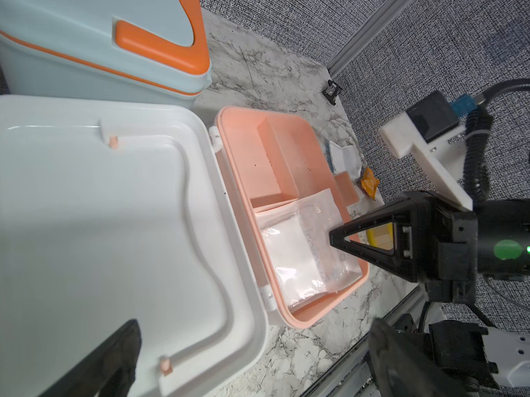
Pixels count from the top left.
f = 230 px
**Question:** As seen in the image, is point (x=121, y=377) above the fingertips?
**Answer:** no

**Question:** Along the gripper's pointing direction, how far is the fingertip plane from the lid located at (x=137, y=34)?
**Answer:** 147 mm

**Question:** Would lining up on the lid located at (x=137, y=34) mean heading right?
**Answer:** no

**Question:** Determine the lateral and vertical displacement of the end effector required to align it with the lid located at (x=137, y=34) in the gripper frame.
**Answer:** 86 mm left; 116 mm up

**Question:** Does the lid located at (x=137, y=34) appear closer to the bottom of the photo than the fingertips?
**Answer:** no

